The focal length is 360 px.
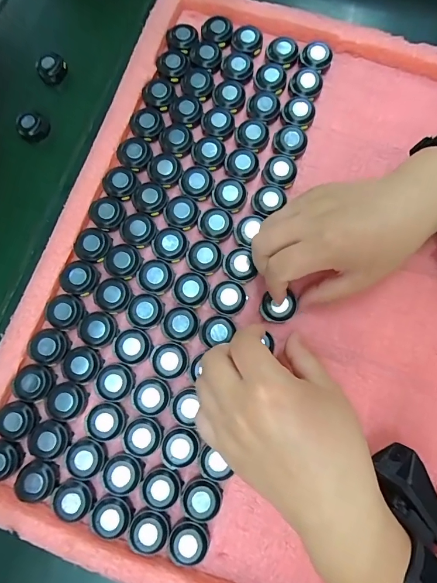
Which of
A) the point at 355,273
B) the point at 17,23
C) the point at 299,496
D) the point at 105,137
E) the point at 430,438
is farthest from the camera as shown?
the point at 17,23

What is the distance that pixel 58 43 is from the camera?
804 millimetres

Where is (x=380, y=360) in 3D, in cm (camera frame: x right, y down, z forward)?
(13.4, 5.7, 29.4)

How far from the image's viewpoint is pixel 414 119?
32.9 centimetres

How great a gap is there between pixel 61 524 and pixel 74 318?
15.3 cm

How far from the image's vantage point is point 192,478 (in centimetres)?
27.6

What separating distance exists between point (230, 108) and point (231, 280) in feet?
0.53

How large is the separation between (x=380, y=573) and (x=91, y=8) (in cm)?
101.4

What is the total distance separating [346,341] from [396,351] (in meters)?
0.04

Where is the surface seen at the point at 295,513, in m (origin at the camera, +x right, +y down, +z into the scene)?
(0.043, 0.124, 0.201)

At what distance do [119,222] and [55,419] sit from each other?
167 millimetres

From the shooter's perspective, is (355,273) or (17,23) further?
(17,23)

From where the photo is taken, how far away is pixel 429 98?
332mm

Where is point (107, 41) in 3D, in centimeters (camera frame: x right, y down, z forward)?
(-25.6, -57.9, 81.7)

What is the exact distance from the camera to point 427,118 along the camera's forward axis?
1.079 feet

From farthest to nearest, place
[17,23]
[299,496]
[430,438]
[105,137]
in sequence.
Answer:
[17,23]
[105,137]
[430,438]
[299,496]

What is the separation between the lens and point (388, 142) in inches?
12.87

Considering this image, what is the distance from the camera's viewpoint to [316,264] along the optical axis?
24.0cm

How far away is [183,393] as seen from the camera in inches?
11.17

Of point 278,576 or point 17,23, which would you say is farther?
point 17,23

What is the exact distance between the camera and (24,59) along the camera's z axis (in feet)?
2.66

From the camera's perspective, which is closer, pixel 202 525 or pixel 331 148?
pixel 202 525

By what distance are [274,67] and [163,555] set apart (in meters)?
0.42
